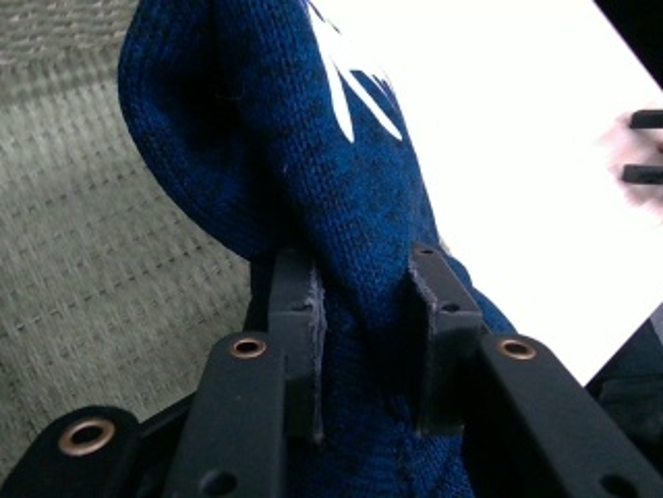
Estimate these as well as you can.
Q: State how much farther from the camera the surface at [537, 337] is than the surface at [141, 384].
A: Roughly 13.3 cm
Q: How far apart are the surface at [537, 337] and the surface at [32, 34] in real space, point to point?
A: Roughly 48.8 cm
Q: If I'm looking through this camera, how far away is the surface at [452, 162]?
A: Roughly 45.8 cm
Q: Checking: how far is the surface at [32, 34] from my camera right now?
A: Roughly 31.6 cm
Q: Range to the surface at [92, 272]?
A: Roughly 30.5 cm
